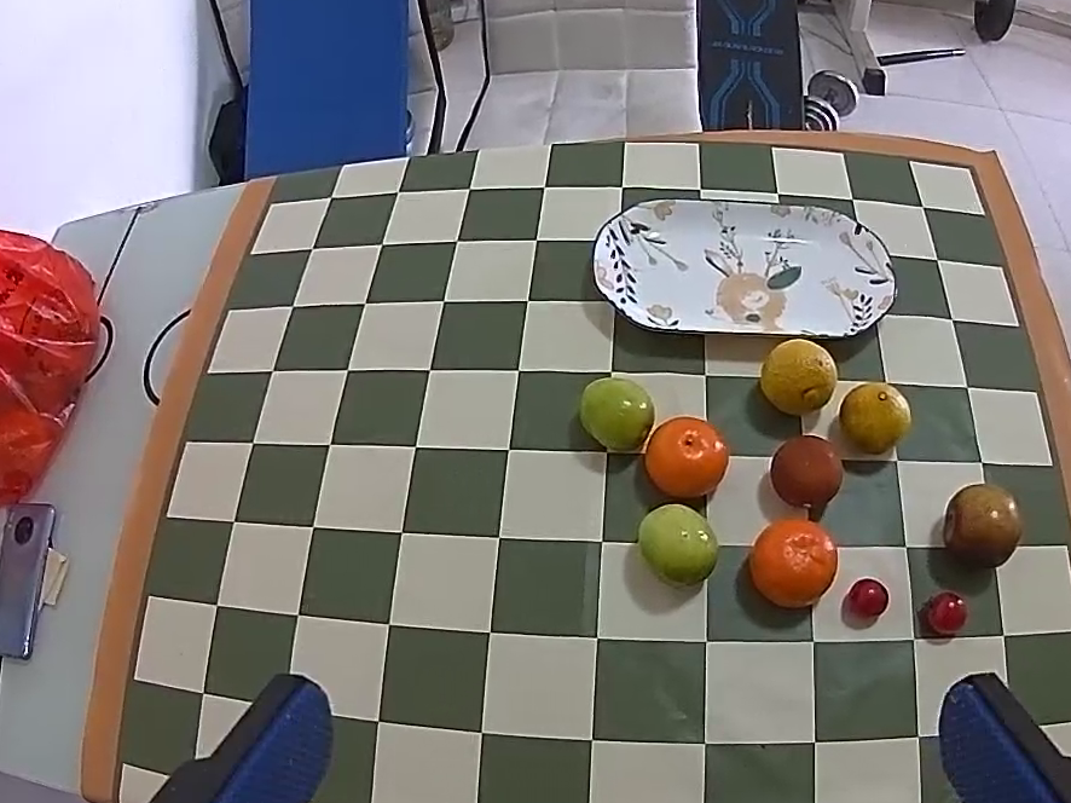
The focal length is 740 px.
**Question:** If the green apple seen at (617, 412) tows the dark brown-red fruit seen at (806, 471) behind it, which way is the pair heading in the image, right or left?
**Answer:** left

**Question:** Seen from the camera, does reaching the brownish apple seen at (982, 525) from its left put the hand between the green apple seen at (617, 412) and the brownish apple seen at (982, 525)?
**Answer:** yes

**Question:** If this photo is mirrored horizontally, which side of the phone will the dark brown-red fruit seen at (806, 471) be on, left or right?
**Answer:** left

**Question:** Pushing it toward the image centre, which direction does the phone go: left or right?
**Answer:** right

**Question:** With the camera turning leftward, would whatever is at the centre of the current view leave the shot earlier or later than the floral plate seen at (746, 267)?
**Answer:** later

